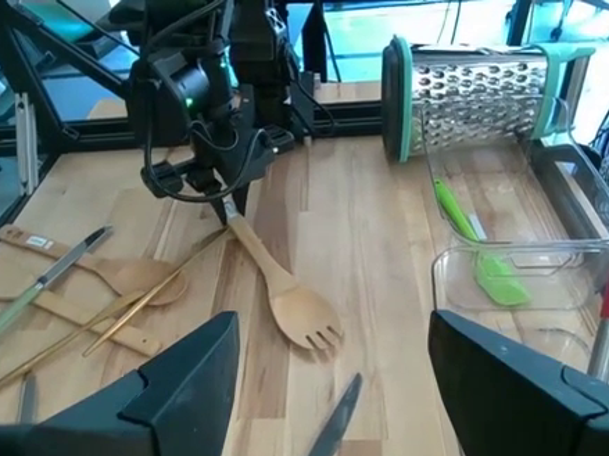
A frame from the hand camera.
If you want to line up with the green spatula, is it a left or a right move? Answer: Right
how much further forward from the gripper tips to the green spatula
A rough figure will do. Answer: 35 cm
